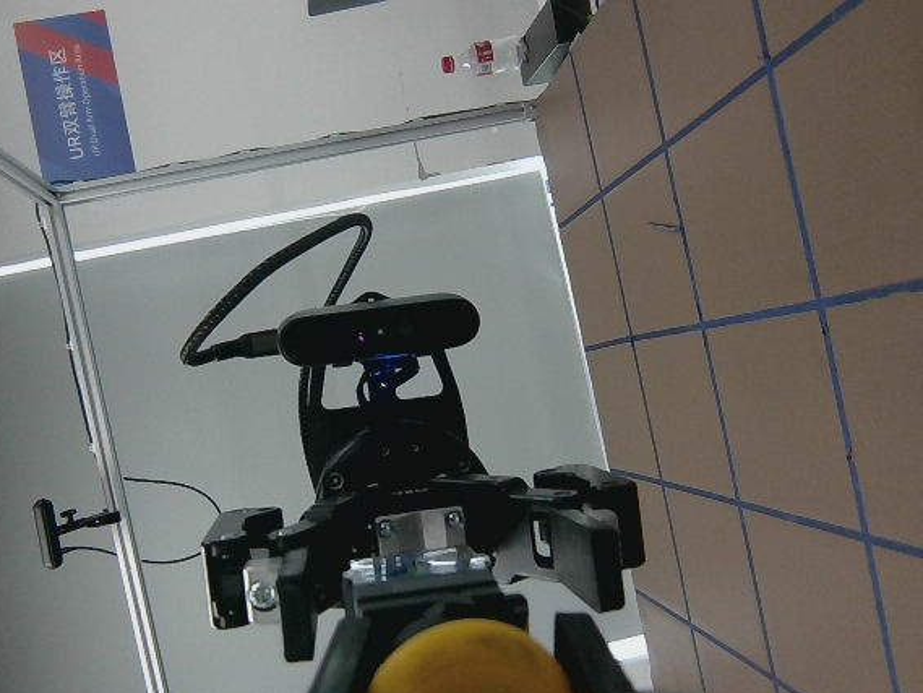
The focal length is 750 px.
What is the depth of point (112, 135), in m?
2.500
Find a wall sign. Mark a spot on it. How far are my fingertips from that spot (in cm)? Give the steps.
Where the fingertips would meet: at (462, 661), depth ≈ 16.0 cm
Wall sign: at (67, 55), depth ≈ 248.2 cm
Forward = object depth − fingertip depth = 248.2 − 16.0 = 232.2 cm
Right of the fingertips ≈ -113.3 cm
Down from the fingertips ≈ -115.9 cm
Straight-line distance = √(forward² + right² + down²) = √(232.2² + (-113.3)² + (-115.9)²) = 283.2 cm
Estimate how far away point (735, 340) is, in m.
0.918
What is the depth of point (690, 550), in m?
1.173
